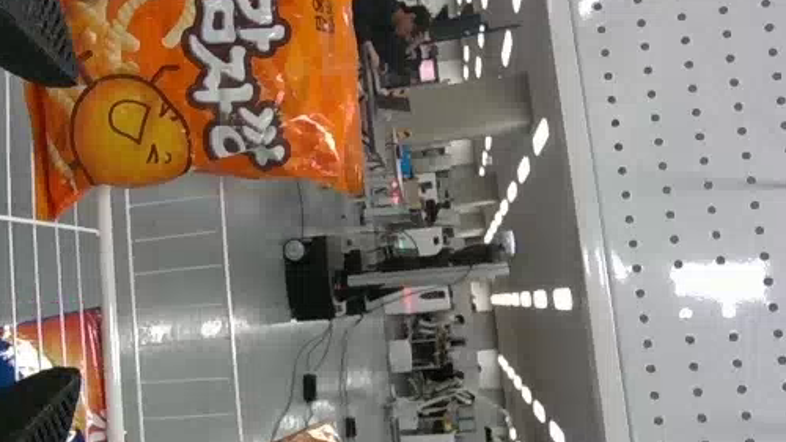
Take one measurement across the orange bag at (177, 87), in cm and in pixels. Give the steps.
Real size ≈ 21.9 cm
Edges: (27, 100), (356, 73)
Size in the image = √((356 - 27)² + (100 - 73)²) = 330 px
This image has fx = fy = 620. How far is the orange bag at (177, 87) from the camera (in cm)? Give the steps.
Depth = focal length × real size / size in the image = 620 × 21.9 / 330 = 41.1 cm
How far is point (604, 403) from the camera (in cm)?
38.7
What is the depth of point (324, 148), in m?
0.421
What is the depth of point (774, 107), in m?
0.382
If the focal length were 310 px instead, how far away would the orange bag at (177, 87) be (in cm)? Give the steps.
Depth = focal length × real size / size in the image = 310 × 21.9 / 330 = 20.6 cm
